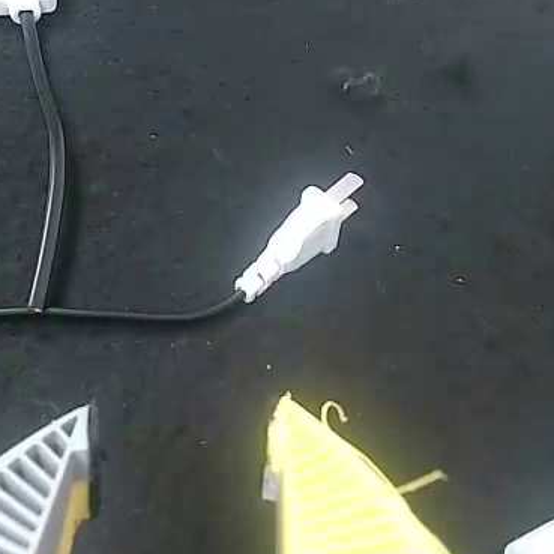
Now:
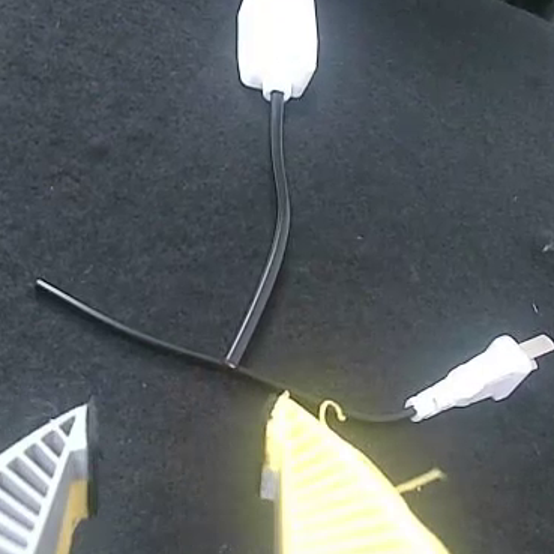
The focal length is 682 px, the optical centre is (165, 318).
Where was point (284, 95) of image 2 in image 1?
[34, 13]
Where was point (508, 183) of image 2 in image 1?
[295, 33]
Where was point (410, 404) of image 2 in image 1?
[238, 286]
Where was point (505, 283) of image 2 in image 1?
[312, 134]
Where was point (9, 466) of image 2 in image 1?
on the gripper
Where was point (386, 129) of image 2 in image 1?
[157, 16]
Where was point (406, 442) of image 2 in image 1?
[244, 325]
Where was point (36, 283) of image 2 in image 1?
out of view
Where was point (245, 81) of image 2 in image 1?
out of view
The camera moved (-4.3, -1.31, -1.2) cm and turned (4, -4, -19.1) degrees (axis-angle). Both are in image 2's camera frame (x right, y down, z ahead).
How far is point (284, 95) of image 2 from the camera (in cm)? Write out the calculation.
Same point in image 1: (34, 13)
Lens distortion: small
Corrected for the turn = (34, 13) rotated by (-4, 4, 19.1) degrees = (180, 52)
Shift in x = 180 - 284 = -104 px
Pixels from centre = 180 - 165 = 15 px
Depth = (focal length × move right - pixels from centre × move ahead) / shift = (682 × (-4.3) - 15 × (-1.2)) / (-104) = (-2932.6 - (-18)) / (-104) = -2914.6 / (-104) = 28.0 cm
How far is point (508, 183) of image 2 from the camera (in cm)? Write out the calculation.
Same point in image 1: (295, 33)
Lens distortion: small
Corrected for the turn = (295, 33) rotated by (-4, 4, 19.1) degrees = (419, 147)
Shift in x = 419 - 508 = -89 px
Pixels from centre = 419 - 165 = 254 px
Depth = (focal length × move right - pixels from centre × move ahead) / shift = (682 × (-4.3) - 254 × (-1.2)) / (-89) = (-2932.6 - (-304.8)) / (-89) = -2627.8 / (-89) = 29.5 cm
